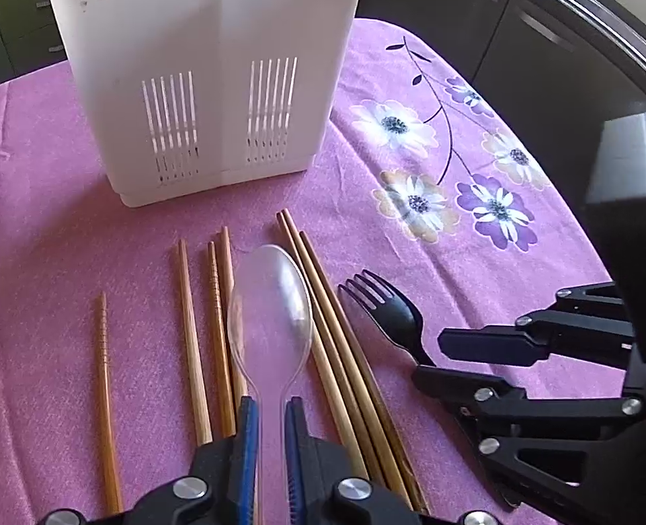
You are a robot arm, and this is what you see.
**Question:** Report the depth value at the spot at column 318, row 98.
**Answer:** 22.1 centimetres.

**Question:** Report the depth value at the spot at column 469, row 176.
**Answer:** 31.1 centimetres.

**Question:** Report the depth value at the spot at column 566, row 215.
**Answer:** 31.7 centimetres.

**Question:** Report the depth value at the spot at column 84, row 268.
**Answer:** 21.1 centimetres.

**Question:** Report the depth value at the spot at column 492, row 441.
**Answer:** 12.8 centimetres.

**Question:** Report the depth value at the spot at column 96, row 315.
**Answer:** 19.8 centimetres.

